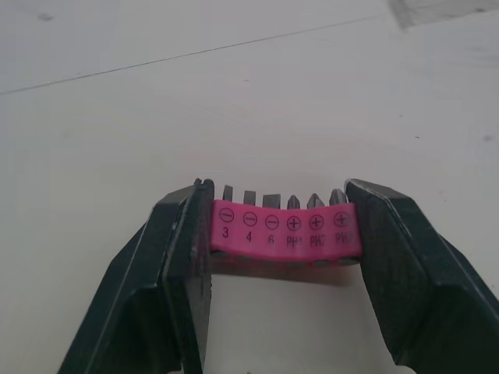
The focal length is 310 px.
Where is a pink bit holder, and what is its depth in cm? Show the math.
Position in the image: (284, 230)
Opposite edges: (285, 261), (287, 209)
Span in pixels = √((287 − 285)² + (261 − 209)²) = 52 px
Real span ≈ 1.6 cm
Distance from the camera = focal length × real span / span in pixels = 310 × 1.6 / 52 = 9.5 cm
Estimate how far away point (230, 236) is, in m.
0.090
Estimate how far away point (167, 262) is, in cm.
5.9
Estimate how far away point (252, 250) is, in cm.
8.8
